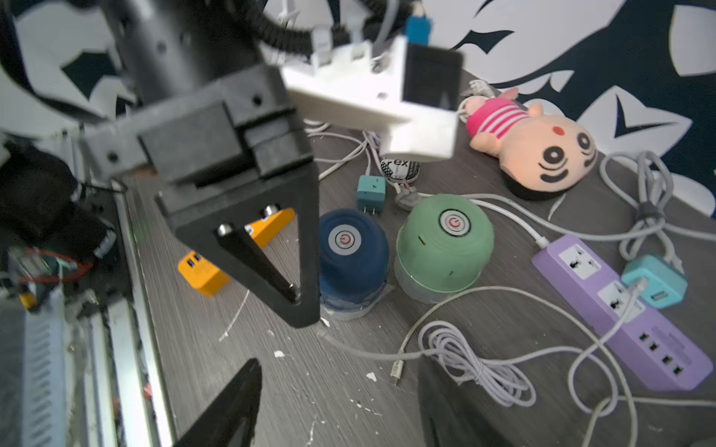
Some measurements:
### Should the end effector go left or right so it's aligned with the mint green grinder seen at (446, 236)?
Right

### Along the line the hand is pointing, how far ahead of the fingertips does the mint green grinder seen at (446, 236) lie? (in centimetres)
13.3 centimetres

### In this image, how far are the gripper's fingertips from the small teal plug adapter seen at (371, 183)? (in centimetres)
29.5 centimetres

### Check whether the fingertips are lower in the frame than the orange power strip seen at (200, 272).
Yes

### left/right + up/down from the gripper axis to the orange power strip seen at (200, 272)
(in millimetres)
179 millimetres left, then 97 millimetres down

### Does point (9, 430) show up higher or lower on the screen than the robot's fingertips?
Lower

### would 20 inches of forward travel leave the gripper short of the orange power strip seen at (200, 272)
No

